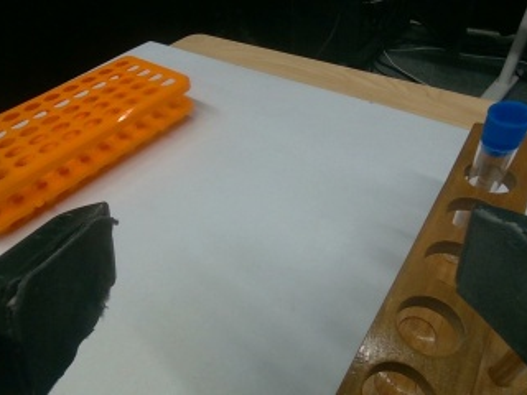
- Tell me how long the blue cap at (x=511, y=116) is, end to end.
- I make the blue cap at (x=511, y=116) about 22 millimeters.
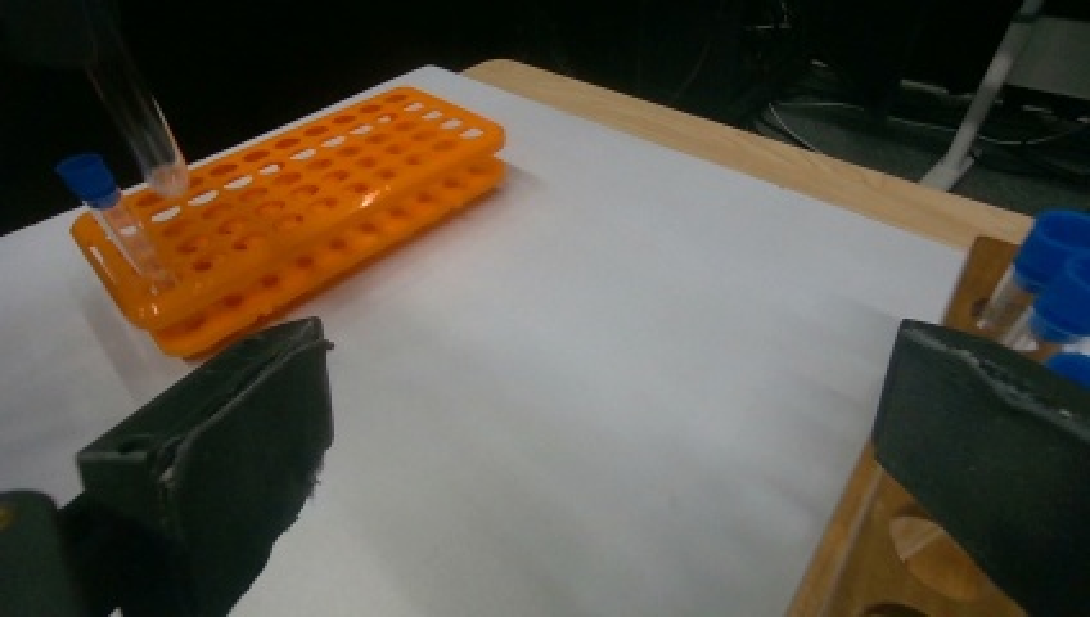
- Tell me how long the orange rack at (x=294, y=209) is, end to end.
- I make the orange rack at (x=294, y=209) about 236 millimeters.
